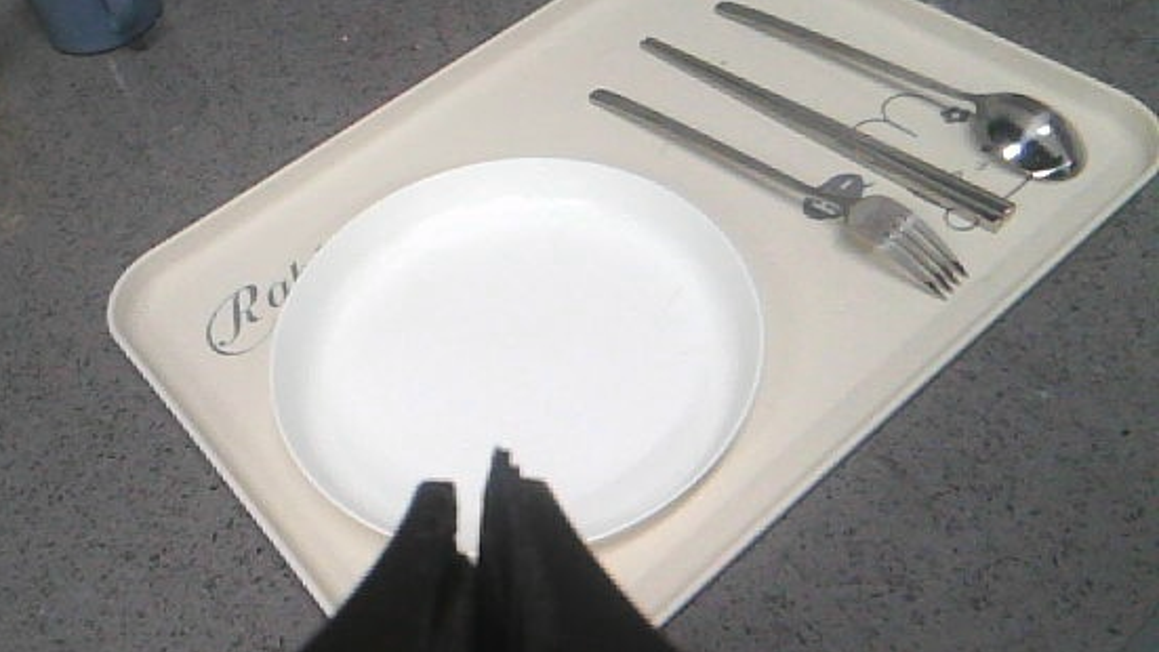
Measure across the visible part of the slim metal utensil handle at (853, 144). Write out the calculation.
True span ~ 18.8 cm
Edge pixels: (641, 42), (1005, 218)
Span in pixels = sqrt((1005 - 641)**2 + (218 - 42)**2) = 404 px
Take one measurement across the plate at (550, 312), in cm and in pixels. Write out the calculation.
True span ~ 18.3 cm
Edge pixels: (272, 373), (762, 332)
Span in pixels = sqrt((762 - 272)**2 + (373 - 332)**2) = 492 px
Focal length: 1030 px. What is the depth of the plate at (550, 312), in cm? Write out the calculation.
Depth = focal length * true span / span in pixels = 1030 * 18.3 / 492 = 38.3 cm
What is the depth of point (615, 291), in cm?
40.9
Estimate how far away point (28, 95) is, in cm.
55.8
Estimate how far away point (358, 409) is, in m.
0.392
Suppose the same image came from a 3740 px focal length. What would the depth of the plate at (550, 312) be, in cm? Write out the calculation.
Depth = focal length * true span / span in pixels = 3740 * 18.3 / 492 = 139.1 cm
